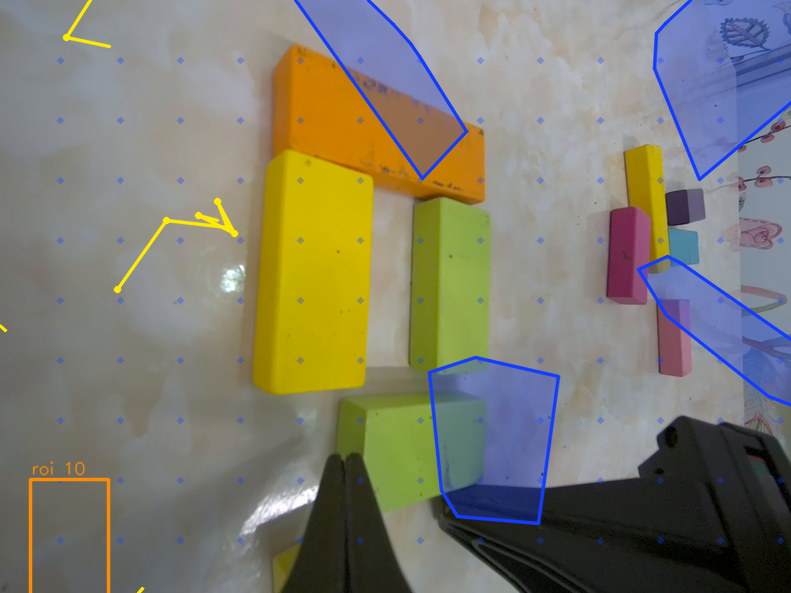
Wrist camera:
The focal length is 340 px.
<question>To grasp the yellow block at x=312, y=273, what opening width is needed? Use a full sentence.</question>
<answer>A grasp on the yellow block at x=312, y=273 requires a jaw opening of about 3.2 cm.</answer>
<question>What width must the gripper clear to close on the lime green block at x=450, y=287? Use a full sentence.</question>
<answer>The breadth of the lime green block at x=450, y=287 is about 3.2 cm.</answer>
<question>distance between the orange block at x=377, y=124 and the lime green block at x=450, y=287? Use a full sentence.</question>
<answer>In the real scene, the orange block at x=377, y=124 and the lime green block at x=450, y=287 are separated by 5.8 cm, point to point.</answer>
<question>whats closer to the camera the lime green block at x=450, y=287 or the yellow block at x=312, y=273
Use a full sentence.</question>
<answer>Between the lime green block at x=450, y=287 and the yellow block at x=312, y=273, the lens is nearest to the yellow block.</answer>
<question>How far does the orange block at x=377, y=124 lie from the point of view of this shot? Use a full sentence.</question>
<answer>By my estimate, the orange block at x=377, y=124 is 10.7 cm from the camera.</answer>
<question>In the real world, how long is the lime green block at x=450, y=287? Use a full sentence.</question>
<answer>The length of the lime green block at x=450, y=287 is about 6.0 cm.</answer>
